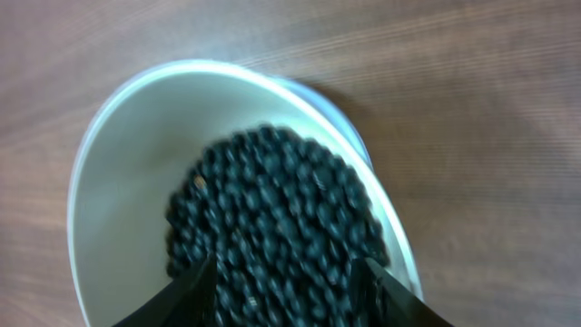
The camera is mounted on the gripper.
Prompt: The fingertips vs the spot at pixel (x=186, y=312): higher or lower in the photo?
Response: higher

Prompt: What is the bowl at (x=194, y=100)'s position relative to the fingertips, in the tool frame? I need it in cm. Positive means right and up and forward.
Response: [-5.0, +3.6, +8.4]

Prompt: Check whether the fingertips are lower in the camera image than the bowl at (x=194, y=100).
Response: yes

